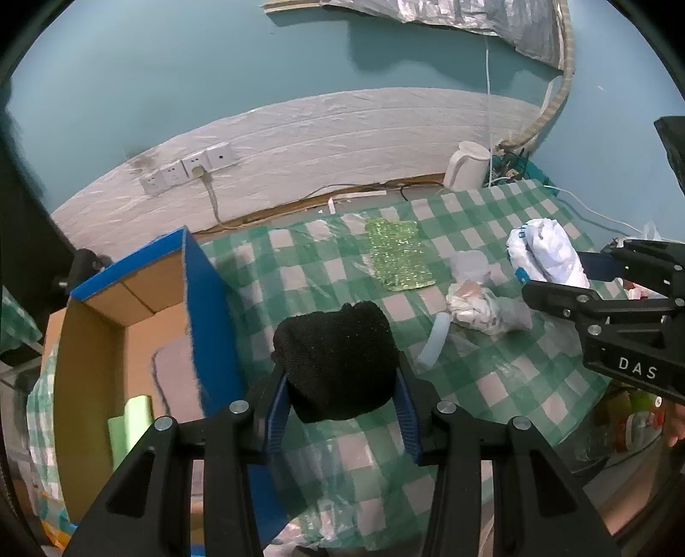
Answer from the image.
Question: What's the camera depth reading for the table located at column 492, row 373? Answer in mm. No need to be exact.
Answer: 256

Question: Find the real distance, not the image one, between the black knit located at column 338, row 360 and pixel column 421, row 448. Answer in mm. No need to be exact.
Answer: 48

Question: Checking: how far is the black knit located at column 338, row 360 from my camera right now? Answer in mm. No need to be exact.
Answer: 99

